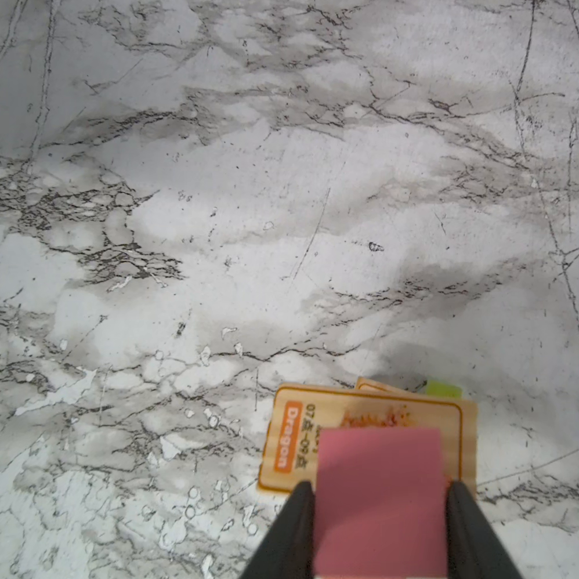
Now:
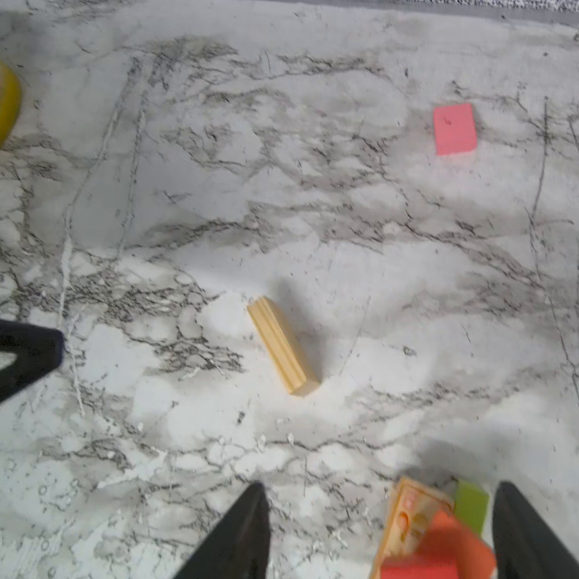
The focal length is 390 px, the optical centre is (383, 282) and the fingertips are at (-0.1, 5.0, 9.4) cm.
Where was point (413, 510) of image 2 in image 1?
[377, 412]
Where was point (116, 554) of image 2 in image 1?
[40, 485]
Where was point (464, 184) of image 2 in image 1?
[439, 57]
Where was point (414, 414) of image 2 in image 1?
[381, 315]
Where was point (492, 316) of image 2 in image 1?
[471, 203]
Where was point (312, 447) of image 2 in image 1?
[264, 357]
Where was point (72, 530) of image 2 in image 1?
out of view
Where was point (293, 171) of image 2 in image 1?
[237, 51]
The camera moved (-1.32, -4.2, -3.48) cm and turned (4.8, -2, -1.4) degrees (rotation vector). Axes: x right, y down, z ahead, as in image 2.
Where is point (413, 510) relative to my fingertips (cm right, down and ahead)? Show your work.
Match in image 1: (377, 412)
Lens distortion: small, but non-square pixels can throw off triangulation
Depth ≈ 19.6 cm
Right of the camera ≈ 1.5 cm
Down from the camera ≈ 10.7 cm
From the fingertips = (right, down, depth) - fingertips = (1.5, 10.7, 19.6) - (-0.1, 5.0, 9.4) = (1.6, 5.7, 10.2) cm
Between the fingers? no
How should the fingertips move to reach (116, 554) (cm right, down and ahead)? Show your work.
Match in image 1: (40, 485)
Lens distortion: small
Without the rotation = (40, 485) rotated by (-4.8, 2, 1.4) degrees = (43, 513)
Parallax in x = 43 - 116 = -73 px
Pixels from centre = 43 - 383 = -340 px
Depth = (focal length * move right - pixels from centre * move ahead) / parallax = (390 * (-1.32) - (-340) * (-3.48)) / (-73) = (-514.8 - 1183.2) / (-73) = -1698 / (-73) = 23.3 cm
Right of the camera ≈ -15.9 cm
Down from the camera ≈ 15.2 cm
From the fingertips = (right, down, depth) - fingertips = (-15.9, 15.2, 23.3) - (-0.1, 5.0, 9.4) = (-15.8, 10.2, 13.9) cm
Between the fingers? no
